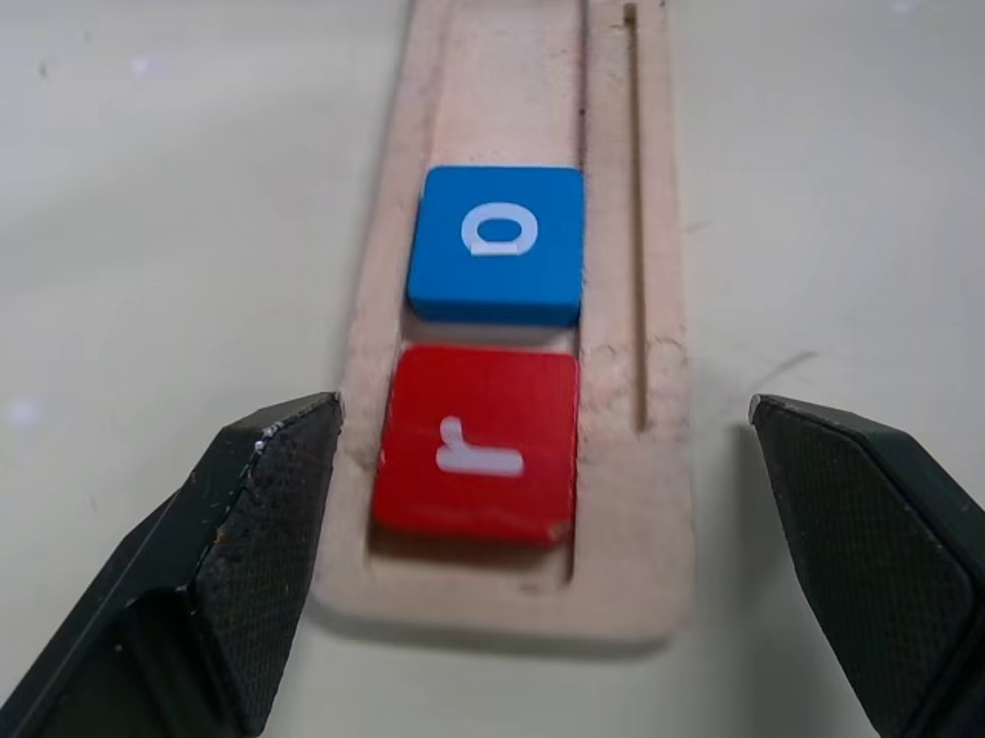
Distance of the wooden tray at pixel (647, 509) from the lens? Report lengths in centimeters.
9.6 centimeters
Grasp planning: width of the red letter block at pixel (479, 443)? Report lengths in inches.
1.2 inches
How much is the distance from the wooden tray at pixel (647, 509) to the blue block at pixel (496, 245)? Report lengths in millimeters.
53 millimeters
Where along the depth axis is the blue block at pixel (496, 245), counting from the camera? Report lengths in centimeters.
11.2 centimeters
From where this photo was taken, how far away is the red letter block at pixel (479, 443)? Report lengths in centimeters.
9.7 centimeters
